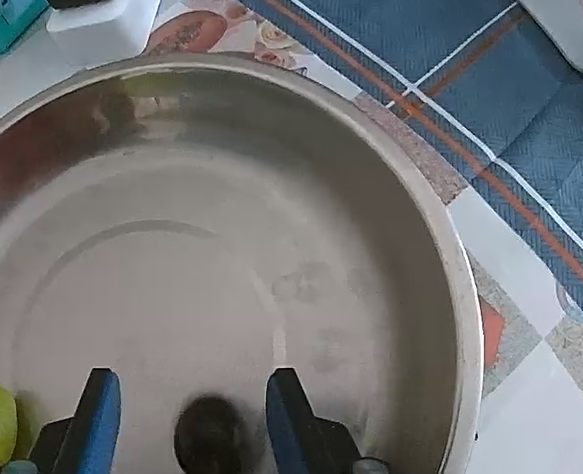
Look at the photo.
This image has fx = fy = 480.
(1) Could you check which is nearer to the camera, the point at (406, 230) or the point at (193, 237)?
Solution: Going with the point at (406, 230).
(2) From the viewpoint of this shot, is the point at (467, 120) under 8 centimeters away?
Solution: Nope.
(3) How big is the depth gap between the point at (130, 286) and the point at (307, 433), in centimeters?
Solution: 8.9 centimeters behind.
(4) depth from camera for the point at (444, 383)
[centimeters]
Solution: The depth is 12.7 centimeters.
